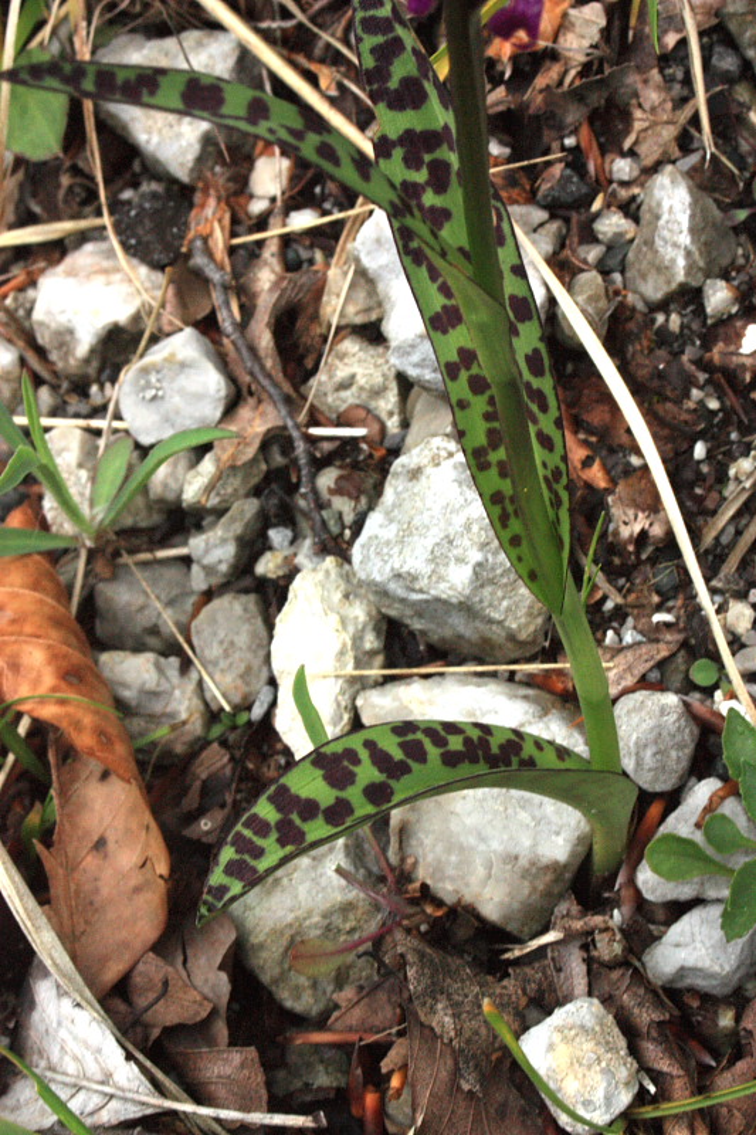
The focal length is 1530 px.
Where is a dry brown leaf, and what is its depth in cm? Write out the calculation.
Position in the image: (105, 870)
Opposite edges: (94, 762), (114, 983)
Span in pixels = √((114 − 94)² + (983 − 762)²) = 222 px
True span ≈ 4.8 cm
Distance from the camera = focal length × true span ÷ span in pixels = 1530 × 4.8 ÷ 222 = 33.1 cm
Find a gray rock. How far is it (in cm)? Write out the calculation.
Position in the image: (488, 823)
Opposite edges: (443, 676), (531, 934)
Span in pixels = √((531 − 443)² + (934 − 676)²) = 273 px
True span ≈ 5.8 cm
Distance from the camera = focal length × true span ÷ span in pixels = 1530 × 5.8 ÷ 273 = 32.5 cm
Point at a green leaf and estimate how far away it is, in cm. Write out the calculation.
Position in the image: (404, 781)
Opposite edges: (234, 827), (630, 781)
Span in pixels = √((630 − 234)² + (827 − 781)²) = 399 px
True span ≈ 7.0 cm
Distance from the camera = focal length × true span ÷ span in pixels = 1530 × 7.0 ÷ 399 = 26.8 cm
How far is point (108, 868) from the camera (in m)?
0.330
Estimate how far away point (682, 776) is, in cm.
32.2
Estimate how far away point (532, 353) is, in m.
0.286
